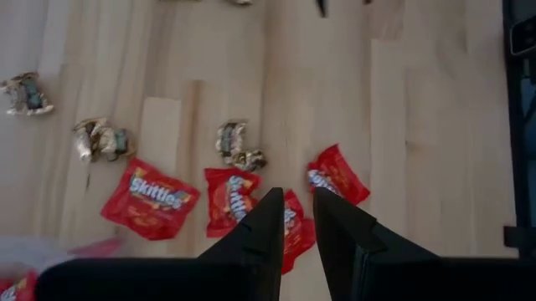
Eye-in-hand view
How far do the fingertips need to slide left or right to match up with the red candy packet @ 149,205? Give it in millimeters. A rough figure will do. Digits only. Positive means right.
-138

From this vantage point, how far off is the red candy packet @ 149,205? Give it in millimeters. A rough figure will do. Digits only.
287

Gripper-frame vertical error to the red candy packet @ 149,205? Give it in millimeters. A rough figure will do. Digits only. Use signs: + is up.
-95

